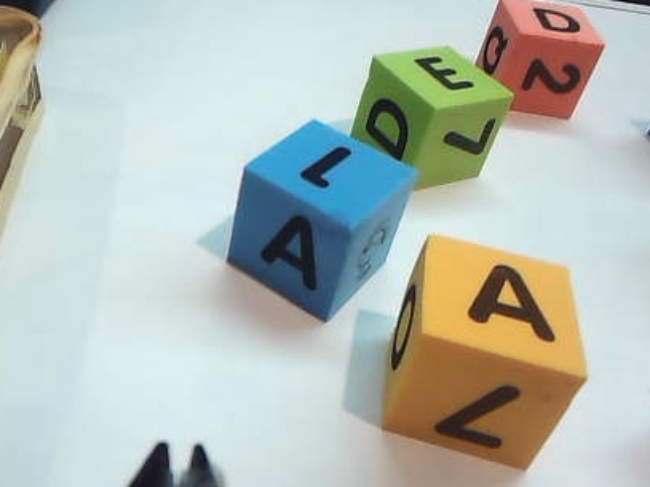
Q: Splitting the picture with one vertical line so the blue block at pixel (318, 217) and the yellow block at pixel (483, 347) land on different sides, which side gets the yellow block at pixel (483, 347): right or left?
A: right
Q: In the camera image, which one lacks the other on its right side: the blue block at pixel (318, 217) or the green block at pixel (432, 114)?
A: the green block
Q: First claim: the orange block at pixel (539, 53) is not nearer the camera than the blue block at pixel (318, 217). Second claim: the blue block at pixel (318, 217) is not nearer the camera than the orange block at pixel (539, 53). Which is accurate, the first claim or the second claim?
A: the first claim
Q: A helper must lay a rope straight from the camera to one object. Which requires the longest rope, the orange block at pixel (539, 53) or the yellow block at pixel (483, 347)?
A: the orange block
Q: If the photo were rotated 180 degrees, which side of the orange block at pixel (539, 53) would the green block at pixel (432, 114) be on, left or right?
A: right
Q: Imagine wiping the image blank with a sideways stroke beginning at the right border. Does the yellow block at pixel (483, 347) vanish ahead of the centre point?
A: yes
